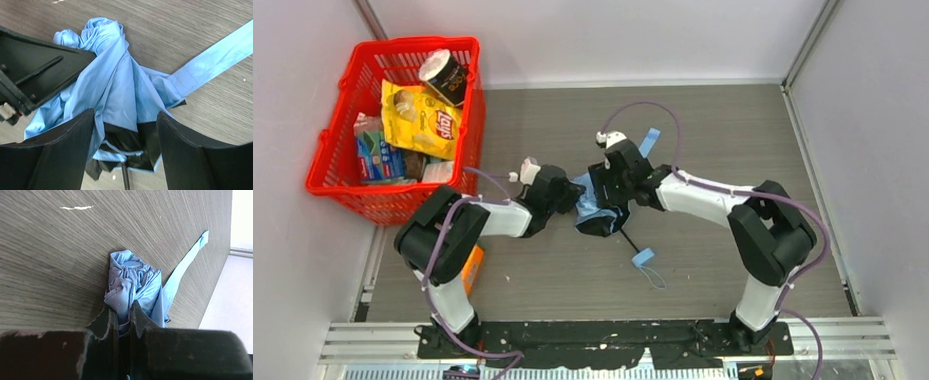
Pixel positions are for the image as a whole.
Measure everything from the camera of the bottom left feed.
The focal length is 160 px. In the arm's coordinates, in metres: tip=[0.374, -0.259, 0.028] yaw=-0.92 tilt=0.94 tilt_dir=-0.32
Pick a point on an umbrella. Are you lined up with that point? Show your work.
Umbrella: pixel (132, 285)
Going straight down, the gripper lands at: (109, 298)
Gap right in the picture ≈ -0.003 m
Gap up in the picture ≈ 0.025 m
Picture right, in the arm's axes = (cos(yaw), sin(yaw)) = (cos(-0.92), sin(-0.92)) = (0.606, -0.796)
Picture up, in the arm's axes = (-sin(yaw), cos(yaw)) = (0.796, 0.606)
Move = gap right × picture right + gap up × picture up = -0.003 × (0.606, -0.796) + 0.025 × (0.796, 0.606) = (0.018, 0.018) m
Target = tip + move = (0.374, -0.259) + (0.018, 0.018) = (0.392, -0.241) m
Length of the move = √(0.018² + 0.018²) = 0.025 m
Lined up (within 0.02 m)? 0.025 ≥ 0.02, so no
